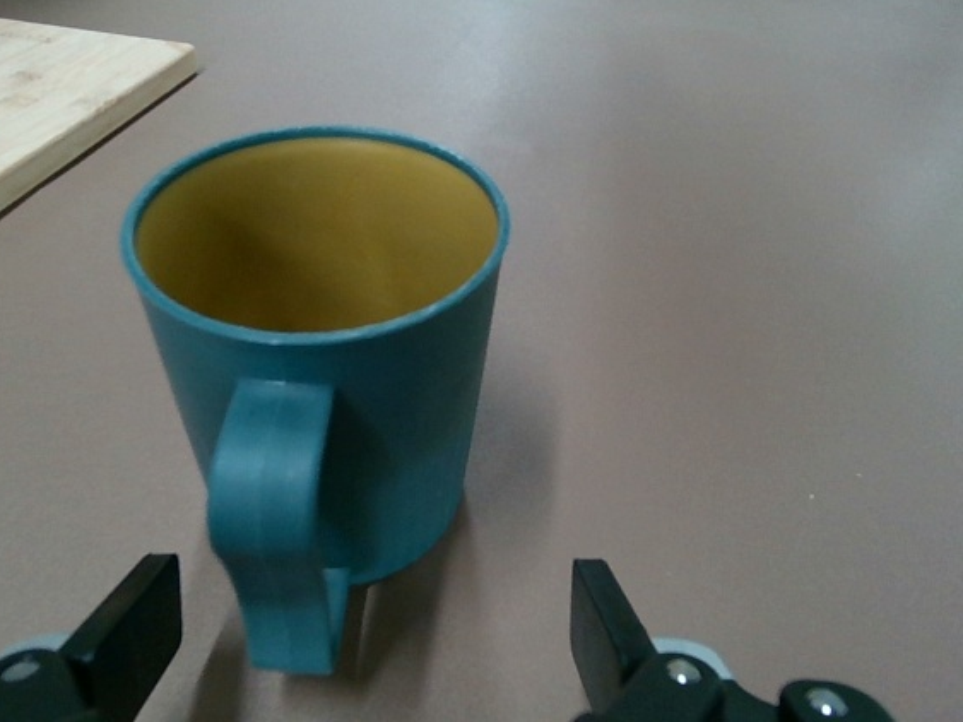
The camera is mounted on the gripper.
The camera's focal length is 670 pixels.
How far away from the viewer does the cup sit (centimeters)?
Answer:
11 cm
